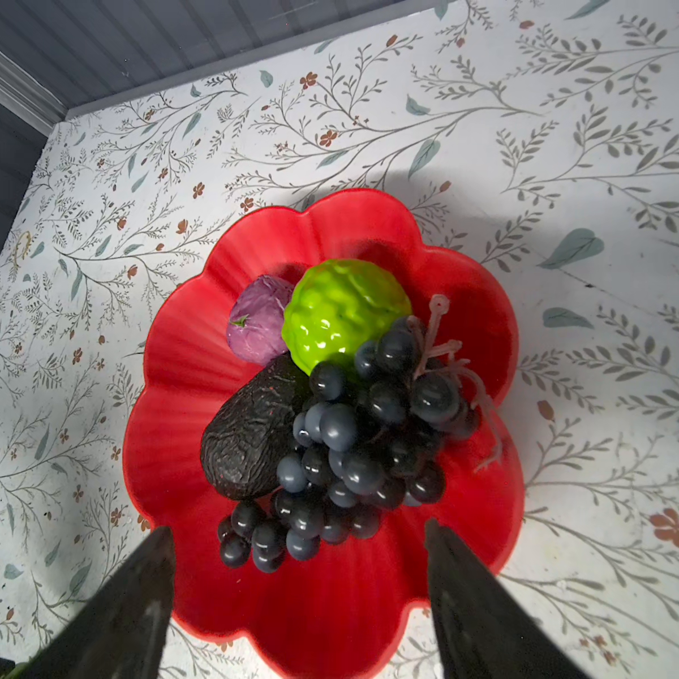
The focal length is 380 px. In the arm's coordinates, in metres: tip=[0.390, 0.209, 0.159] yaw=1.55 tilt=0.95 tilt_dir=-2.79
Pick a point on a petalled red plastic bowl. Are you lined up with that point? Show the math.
Petalled red plastic bowl: at (324, 614)
Going straight down, the gripper lands at: (412, 522)
Error right in the image ≈ -0.048 m
Error up in the image ≈ -0.040 m
Image right, in the arm's axes = (cos(yaw), sin(yaw)) = (cos(1.55), sin(1.55)) = (0.021, 1.000)
Image up, in the arm's axes = (-sin(yaw), cos(yaw)) = (-1.000, 0.021)
Move = error right × image right + error up × image up = -0.048 × (0.021, 1.000) + (-0.040) × (-1.000, 0.021) = (0.039, -0.049) m
Goal = tip + move = (0.390, 0.209) + (0.039, -0.049) = (0.429, 0.160) m
Length of the move = √(0.039² + (-0.049)²) = 0.063 m
Lined up (within 0.02 m)? 0.063 ≥ 0.02, so no
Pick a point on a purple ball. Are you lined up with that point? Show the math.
Purple ball: at (256, 319)
Going straight down, the gripper lands at: (412, 522)
Error right in the image ≈ -0.075 m
Error up in the image ≈ 0.108 m
Image right, in the arm's axes = (cos(yaw), sin(yaw)) = (cos(1.55), sin(1.55)) = (0.021, 1.000)
Image up, in the arm's axes = (-sin(yaw), cos(yaw)) = (-1.000, 0.021)
Move = error right × image right + error up × image up = -0.075 × (0.021, 1.000) + 0.108 × (-1.000, 0.021) = (-0.110, -0.073) m
Goal = tip + move = (0.390, 0.209) + (-0.110, -0.073) = (0.280, 0.136) m
Length of the move = √((-0.110)² + (-0.073)²) = 0.132 m
Lined up (within 0.02 m)? 0.132 ≥ 0.02, so no
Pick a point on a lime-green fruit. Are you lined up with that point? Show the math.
Lime-green fruit: at (350, 298)
Going straight down, the gripper lands at: (412, 522)
Error right in the image ≈ -0.008 m
Error up in the image ≈ 0.099 m
Image right, in the arm's axes = (cos(yaw), sin(yaw)) = (cos(1.55), sin(1.55)) = (0.021, 1.000)
Image up, in the arm's axes = (-sin(yaw), cos(yaw)) = (-1.000, 0.021)
Move = error right × image right + error up × image up = -0.008 × (0.021, 1.000) + 0.099 × (-1.000, 0.021) = (-0.099, -0.006) m
Goal = tip + move = (0.390, 0.209) + (-0.099, -0.006) = (0.291, 0.203) m
Length of the move = √((-0.099)² + (-0.006)²) = 0.099 m
Lined up (within 0.02 m)? 0.099 ≥ 0.02, so no
